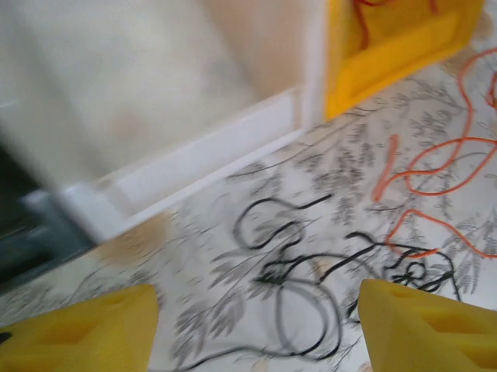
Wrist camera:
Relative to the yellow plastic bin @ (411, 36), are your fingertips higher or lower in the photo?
lower

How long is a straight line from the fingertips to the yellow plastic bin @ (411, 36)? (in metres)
0.160

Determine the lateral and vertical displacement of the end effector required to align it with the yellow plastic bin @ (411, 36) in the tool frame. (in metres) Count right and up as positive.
(0.085, 0.074)

